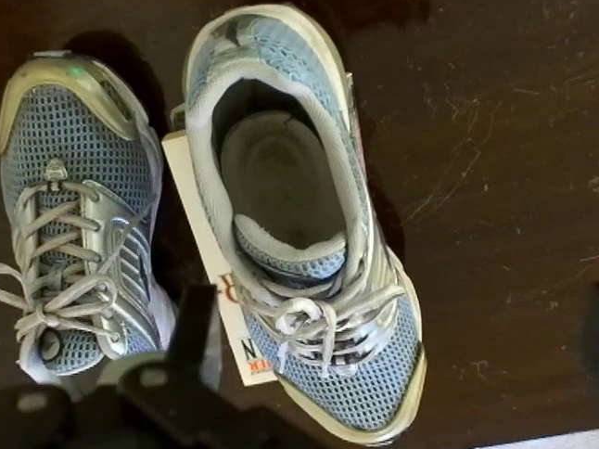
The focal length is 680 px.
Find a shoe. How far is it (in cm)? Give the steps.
Location: (329, 299)
Edge pixels: (223, 253), (371, 207)
Apparent span = √((371 - 223)² + (253 - 207)²) = 155 px
Physical span ≈ 7.3 cm
Depth = focal length × physical span / apparent span = 680 × 7.3 / 155 = 32.0 cm
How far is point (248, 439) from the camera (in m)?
0.090
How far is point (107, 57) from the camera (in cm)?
43.7
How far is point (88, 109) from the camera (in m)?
0.395
